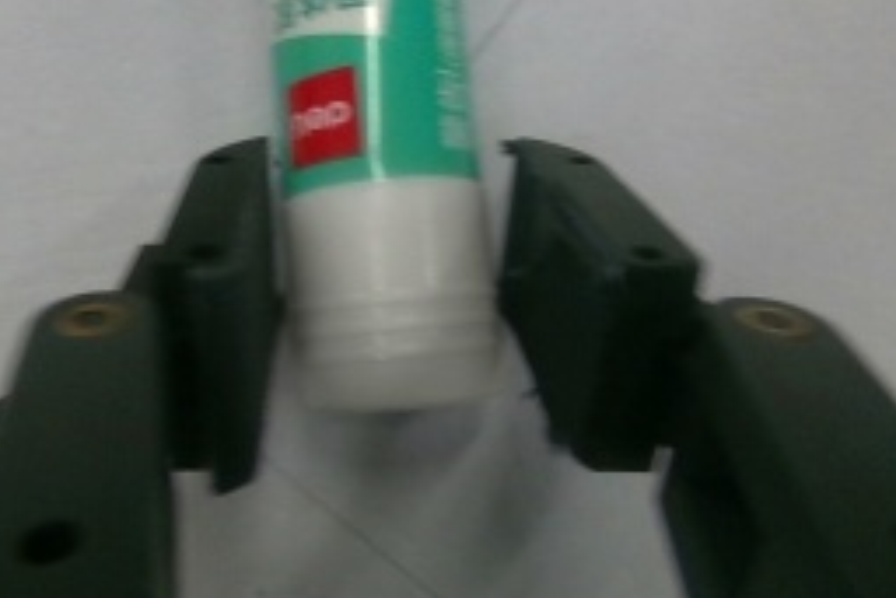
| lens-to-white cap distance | 8.5 centimetres |
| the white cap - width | 2.3 centimetres |
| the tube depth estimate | 8.6 centimetres |
